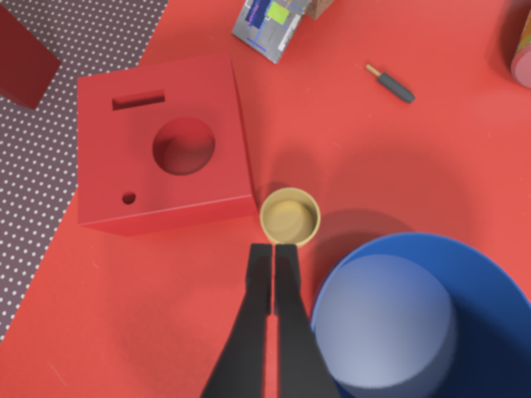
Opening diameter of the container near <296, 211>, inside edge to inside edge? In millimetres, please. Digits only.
42
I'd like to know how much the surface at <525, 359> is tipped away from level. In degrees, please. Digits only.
88
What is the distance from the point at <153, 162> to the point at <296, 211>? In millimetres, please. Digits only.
125
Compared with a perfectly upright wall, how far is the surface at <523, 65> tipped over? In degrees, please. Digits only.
0
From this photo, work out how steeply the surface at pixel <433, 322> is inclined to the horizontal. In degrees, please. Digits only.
0
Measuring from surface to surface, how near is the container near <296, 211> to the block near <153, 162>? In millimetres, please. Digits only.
5
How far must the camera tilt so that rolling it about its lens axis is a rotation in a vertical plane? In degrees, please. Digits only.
75
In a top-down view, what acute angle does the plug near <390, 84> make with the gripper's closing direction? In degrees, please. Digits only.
44
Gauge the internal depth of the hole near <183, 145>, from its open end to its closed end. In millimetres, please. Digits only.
22
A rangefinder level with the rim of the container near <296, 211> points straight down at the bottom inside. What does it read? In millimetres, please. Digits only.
34
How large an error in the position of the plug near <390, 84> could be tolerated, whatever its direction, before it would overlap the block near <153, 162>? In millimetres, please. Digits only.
128
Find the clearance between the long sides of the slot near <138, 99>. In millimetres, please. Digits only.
11
